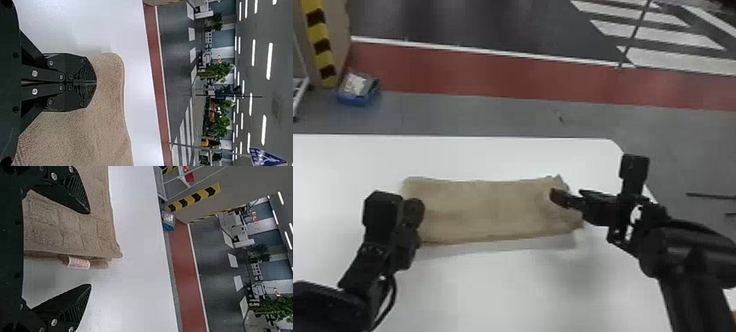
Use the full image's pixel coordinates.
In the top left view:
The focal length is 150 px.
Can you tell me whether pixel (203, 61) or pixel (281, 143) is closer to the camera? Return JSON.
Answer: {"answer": "pixel (281, 143)"}
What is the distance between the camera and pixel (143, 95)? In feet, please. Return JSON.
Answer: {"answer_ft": 1.3}
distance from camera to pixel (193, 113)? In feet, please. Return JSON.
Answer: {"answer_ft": 21.6}
